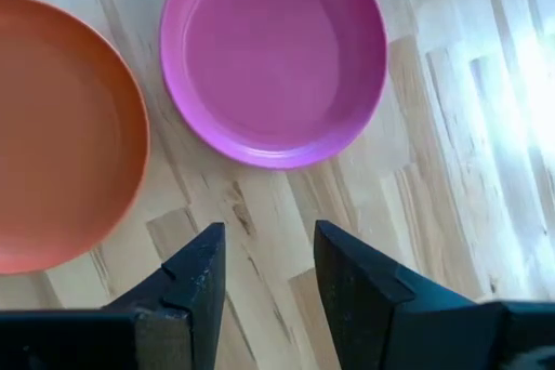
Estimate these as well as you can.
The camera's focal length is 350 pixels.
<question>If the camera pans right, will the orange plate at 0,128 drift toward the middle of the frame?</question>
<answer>no</answer>
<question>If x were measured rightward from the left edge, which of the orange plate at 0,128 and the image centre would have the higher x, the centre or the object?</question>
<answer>the centre</answer>
